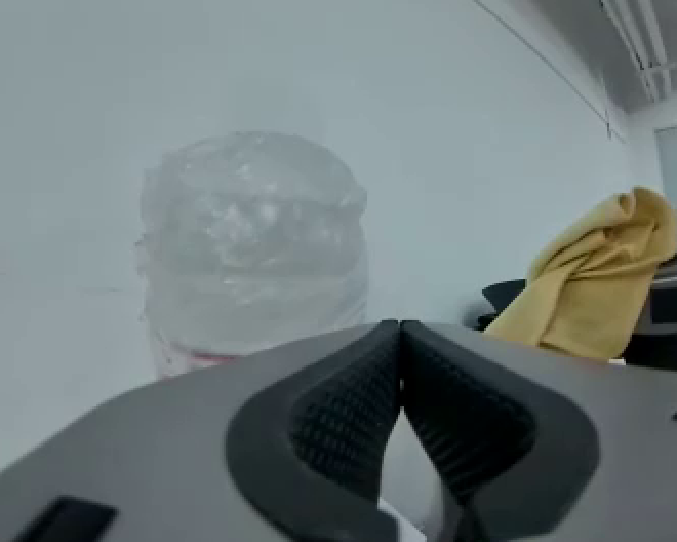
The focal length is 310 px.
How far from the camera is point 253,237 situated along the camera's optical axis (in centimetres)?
25.5

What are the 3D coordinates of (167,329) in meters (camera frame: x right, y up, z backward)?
(-0.162, -0.061, -0.295)

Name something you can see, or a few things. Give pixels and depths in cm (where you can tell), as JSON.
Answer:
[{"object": "cloth", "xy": [600, 265]}, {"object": "bottle", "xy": [249, 249], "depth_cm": 25.7}]

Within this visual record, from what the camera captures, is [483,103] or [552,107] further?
[552,107]

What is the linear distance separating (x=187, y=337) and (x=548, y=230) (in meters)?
1.28

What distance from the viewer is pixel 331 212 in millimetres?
294

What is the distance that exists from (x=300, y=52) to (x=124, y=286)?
1.662ft

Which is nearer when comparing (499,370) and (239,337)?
(499,370)

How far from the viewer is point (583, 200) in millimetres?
1320

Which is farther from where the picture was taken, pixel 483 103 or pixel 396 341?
pixel 483 103

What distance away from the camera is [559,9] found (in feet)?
3.88

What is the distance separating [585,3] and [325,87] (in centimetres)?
242.4

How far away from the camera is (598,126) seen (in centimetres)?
150.3

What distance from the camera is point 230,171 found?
0.25 metres

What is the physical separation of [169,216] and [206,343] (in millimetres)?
114

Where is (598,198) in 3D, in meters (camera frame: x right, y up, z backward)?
(1.585, 0.348, -1.473)

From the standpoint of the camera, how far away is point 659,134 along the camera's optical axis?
6.904ft

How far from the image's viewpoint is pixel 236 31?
0.44m
